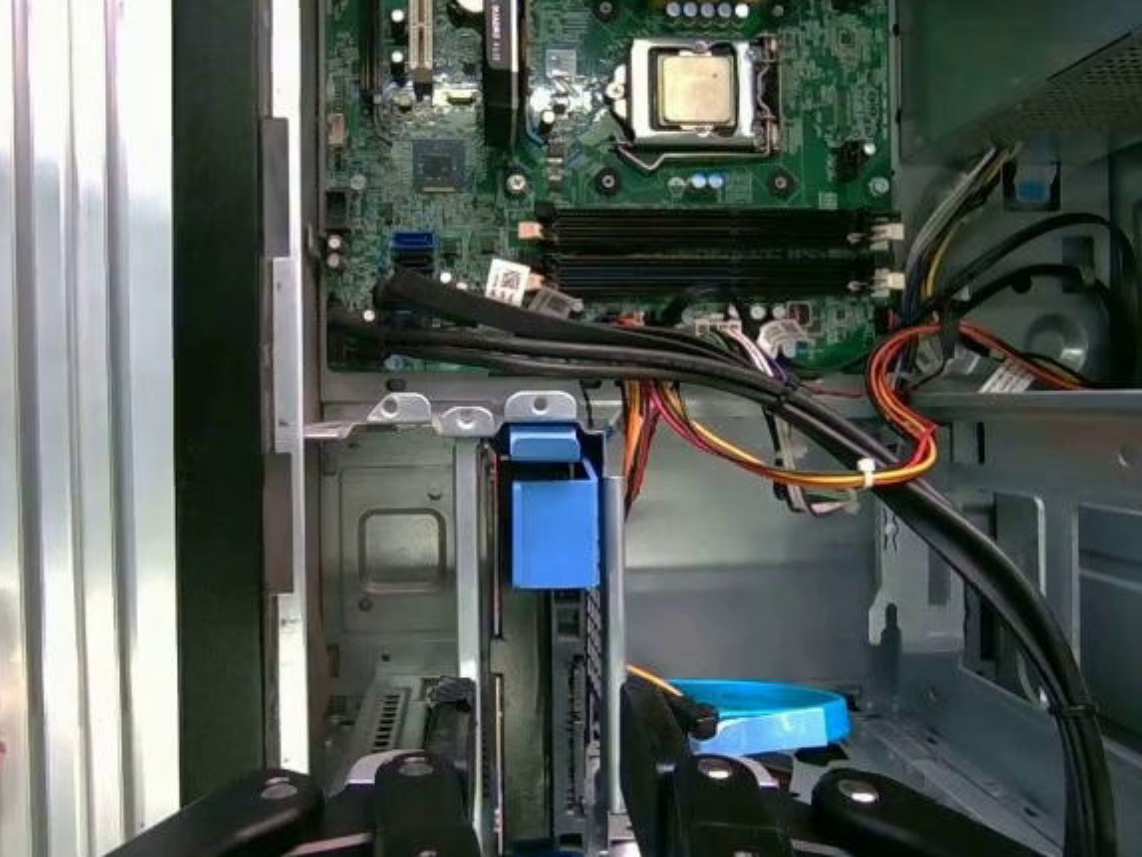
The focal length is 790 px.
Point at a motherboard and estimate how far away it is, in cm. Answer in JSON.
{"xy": [598, 116], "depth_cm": 33.5}
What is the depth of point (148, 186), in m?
0.342
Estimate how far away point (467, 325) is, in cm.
27.0
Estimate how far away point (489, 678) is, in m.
0.196
